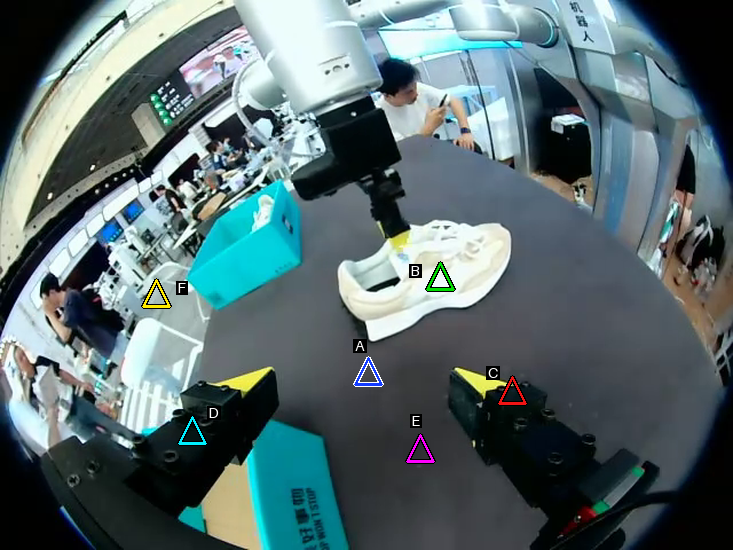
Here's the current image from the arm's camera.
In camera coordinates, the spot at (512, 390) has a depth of 7 cm.
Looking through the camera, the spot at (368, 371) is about 33 cm away.
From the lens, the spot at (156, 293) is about 340 cm away.
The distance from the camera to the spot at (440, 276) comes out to 31 cm.
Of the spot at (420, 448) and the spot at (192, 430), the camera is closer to the spot at (192, 430).
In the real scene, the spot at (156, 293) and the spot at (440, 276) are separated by 516 cm, point to point.
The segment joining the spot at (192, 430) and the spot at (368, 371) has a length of 30 cm.
